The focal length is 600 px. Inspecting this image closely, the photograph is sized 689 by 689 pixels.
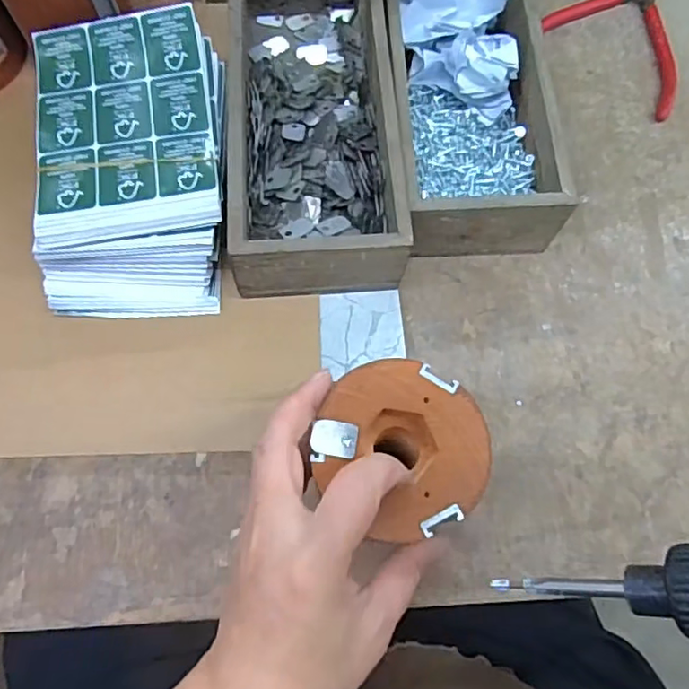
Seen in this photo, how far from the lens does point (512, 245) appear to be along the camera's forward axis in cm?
38.8

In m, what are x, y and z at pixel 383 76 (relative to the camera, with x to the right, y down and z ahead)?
(0.024, -0.164, 0.356)

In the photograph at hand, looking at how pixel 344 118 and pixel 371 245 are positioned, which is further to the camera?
pixel 344 118

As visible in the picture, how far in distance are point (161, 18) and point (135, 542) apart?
318 millimetres

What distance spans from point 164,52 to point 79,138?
0.077 m

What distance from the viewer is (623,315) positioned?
38.8 centimetres

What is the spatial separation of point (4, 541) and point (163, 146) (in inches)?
9.59

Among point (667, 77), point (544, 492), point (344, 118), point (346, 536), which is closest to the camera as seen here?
point (346, 536)

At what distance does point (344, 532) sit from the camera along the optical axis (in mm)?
226

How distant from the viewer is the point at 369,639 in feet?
0.791

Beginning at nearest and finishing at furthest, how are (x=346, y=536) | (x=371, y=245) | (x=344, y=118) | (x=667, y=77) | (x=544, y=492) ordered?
1. (x=346, y=536)
2. (x=371, y=245)
3. (x=544, y=492)
4. (x=344, y=118)
5. (x=667, y=77)

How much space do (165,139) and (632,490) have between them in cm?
34.2

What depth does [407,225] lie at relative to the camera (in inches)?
12.74

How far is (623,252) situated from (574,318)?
62 millimetres

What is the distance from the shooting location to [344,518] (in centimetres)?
22.6

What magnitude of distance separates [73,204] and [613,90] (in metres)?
0.392

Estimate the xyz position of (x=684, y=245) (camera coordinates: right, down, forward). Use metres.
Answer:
(0.229, -0.067, 0.406)

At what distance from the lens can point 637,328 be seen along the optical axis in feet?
1.262

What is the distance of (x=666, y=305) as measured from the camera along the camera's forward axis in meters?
0.392

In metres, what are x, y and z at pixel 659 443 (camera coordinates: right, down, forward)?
(0.188, 0.058, 0.365)

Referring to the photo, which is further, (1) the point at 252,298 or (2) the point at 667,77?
(2) the point at 667,77

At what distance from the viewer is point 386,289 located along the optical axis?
37.4cm

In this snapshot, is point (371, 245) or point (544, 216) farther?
point (544, 216)
